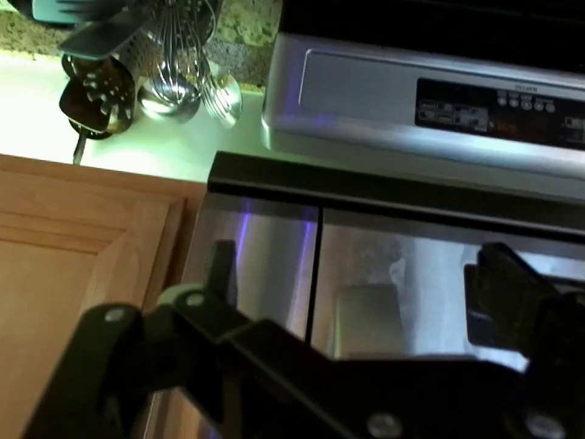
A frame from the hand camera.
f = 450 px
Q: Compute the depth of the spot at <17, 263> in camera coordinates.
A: approximately 345 millimetres
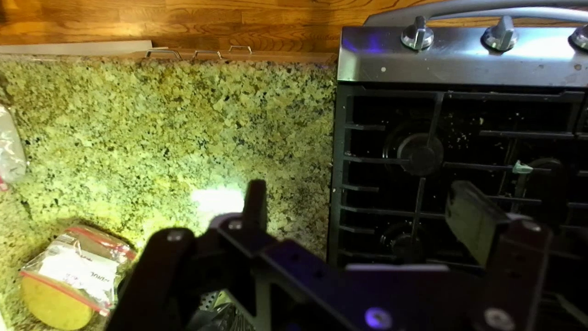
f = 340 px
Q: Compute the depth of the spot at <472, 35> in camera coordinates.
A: approximately 541 millimetres
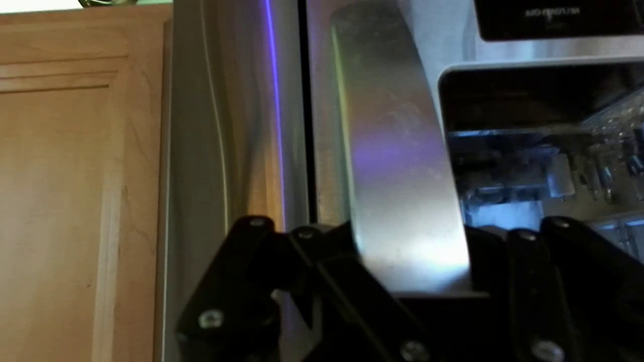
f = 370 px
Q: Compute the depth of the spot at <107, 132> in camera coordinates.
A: approximately 299 millimetres
